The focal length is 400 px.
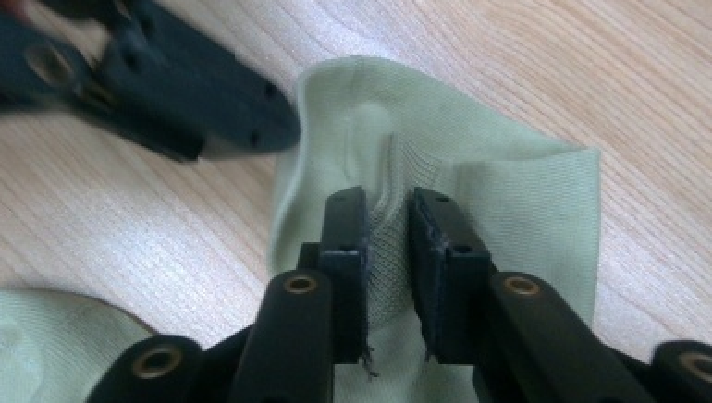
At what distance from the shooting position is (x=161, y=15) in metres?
0.075

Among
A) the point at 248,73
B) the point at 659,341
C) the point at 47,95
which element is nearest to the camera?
the point at 47,95

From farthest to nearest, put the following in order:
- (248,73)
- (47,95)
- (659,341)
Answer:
(659,341) > (248,73) > (47,95)

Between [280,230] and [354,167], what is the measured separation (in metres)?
0.025

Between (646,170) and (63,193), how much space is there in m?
0.174

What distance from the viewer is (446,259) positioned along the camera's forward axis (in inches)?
2.77

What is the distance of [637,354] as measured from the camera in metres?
0.112

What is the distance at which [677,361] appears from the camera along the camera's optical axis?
0.176ft

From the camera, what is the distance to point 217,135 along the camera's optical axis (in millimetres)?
78

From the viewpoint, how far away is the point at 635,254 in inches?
4.58

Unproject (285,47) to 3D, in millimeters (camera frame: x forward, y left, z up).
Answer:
(126, 22, 48)

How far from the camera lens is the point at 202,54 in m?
0.078

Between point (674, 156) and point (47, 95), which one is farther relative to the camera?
point (674, 156)

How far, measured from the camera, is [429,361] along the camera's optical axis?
9.6 cm

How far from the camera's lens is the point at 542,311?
6.0cm

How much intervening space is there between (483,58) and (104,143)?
119 mm

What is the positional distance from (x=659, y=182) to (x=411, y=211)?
3.17 inches

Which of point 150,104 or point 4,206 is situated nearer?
point 150,104

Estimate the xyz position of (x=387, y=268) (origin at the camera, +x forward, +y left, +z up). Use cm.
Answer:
(9.7, -0.7, -1.6)

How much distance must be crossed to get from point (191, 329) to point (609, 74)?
146mm

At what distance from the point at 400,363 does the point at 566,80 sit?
9.8cm

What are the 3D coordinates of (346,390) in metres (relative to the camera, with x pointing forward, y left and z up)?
(0.095, 0.002, -0.045)

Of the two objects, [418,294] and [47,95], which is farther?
[418,294]
